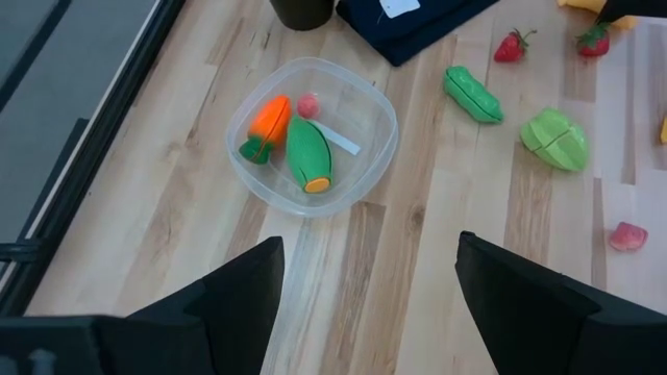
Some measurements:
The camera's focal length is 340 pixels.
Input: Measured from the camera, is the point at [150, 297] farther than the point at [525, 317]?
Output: Yep
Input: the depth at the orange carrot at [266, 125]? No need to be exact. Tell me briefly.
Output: Somewhere near 38 cm.
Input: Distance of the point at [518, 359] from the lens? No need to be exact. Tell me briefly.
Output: Estimated at 7 cm.
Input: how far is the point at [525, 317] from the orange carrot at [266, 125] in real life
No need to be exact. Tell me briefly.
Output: 35 cm
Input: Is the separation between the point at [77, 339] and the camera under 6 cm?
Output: Yep
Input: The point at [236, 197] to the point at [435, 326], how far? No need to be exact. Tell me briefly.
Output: I'd say 26 cm.
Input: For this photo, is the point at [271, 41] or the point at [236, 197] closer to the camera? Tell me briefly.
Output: It's the point at [236, 197].
